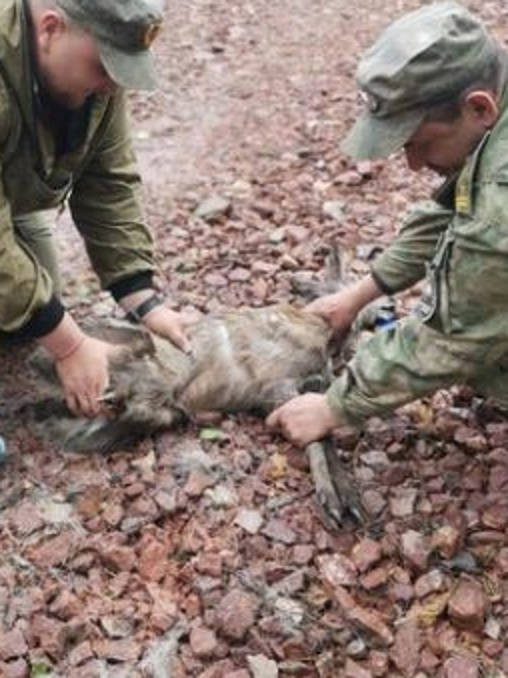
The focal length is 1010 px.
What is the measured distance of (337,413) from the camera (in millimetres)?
3090

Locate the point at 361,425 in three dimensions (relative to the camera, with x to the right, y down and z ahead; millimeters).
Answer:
(325, 259, 3182)

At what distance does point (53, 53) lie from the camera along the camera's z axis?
107 inches

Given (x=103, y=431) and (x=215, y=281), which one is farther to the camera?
(x=215, y=281)

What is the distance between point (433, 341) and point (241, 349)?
0.84 m

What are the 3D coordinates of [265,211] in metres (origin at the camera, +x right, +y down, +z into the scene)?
(0.05, -0.57, 4.49)

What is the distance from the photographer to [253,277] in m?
4.09

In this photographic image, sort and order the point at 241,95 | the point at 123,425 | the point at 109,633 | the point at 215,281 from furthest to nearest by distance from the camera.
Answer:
1. the point at 241,95
2. the point at 215,281
3. the point at 123,425
4. the point at 109,633

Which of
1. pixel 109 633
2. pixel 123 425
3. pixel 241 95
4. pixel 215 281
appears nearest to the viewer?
pixel 109 633

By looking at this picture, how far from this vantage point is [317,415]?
318cm

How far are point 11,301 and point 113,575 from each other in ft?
2.79

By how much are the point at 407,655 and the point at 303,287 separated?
154 centimetres

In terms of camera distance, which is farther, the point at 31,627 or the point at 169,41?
the point at 169,41

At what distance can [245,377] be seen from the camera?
3.43m

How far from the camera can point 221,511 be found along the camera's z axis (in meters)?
3.14

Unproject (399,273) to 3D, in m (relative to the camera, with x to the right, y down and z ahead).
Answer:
(0.48, -0.22, 3.41)

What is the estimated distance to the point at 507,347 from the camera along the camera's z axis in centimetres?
277

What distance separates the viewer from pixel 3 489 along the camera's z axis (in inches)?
128

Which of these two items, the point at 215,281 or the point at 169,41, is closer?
the point at 215,281

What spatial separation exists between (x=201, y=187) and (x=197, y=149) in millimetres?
391

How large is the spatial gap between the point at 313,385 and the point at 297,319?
0.76 feet

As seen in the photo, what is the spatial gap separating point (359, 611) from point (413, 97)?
1.40 meters

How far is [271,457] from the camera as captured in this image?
3328 millimetres
